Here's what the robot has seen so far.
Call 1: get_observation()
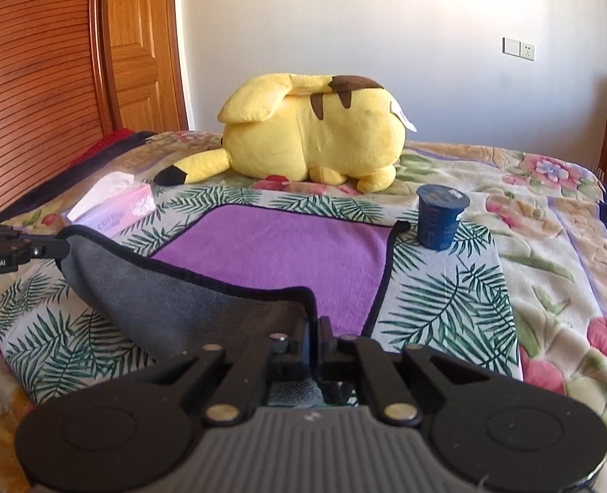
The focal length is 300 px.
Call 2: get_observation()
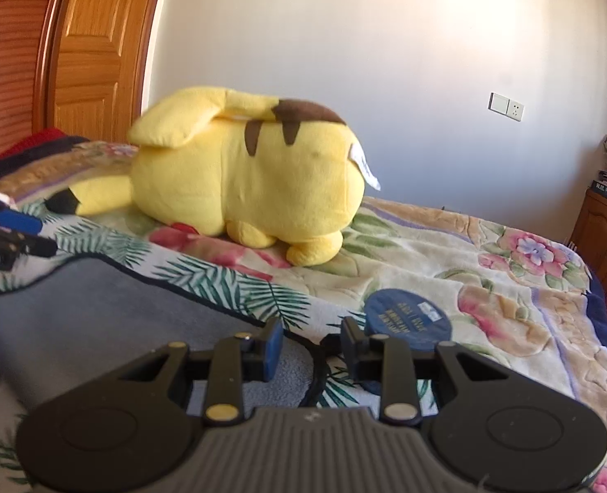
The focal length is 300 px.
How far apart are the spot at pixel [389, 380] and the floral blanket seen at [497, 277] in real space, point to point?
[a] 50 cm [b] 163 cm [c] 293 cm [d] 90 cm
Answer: a
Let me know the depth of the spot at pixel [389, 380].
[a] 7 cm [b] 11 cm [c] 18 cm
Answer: a
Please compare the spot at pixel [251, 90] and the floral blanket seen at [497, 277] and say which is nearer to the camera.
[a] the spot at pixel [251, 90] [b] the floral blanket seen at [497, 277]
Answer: b
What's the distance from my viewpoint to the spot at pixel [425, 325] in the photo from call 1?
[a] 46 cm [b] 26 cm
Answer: b
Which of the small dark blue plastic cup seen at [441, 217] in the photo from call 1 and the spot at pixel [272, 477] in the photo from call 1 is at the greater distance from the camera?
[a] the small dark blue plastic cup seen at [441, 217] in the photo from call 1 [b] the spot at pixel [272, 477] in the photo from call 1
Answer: a
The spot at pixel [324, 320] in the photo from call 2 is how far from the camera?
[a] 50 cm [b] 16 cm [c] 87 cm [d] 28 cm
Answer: d
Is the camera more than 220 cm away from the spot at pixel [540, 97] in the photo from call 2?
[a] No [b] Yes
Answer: a
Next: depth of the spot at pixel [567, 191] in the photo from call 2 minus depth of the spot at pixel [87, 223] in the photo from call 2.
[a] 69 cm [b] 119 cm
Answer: a
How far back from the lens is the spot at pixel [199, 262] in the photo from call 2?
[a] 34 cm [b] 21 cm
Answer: a
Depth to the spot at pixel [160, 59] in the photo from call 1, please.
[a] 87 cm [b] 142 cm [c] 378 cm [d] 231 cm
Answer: b
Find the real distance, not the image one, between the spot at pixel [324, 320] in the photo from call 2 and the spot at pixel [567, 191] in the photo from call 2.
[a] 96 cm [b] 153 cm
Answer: b
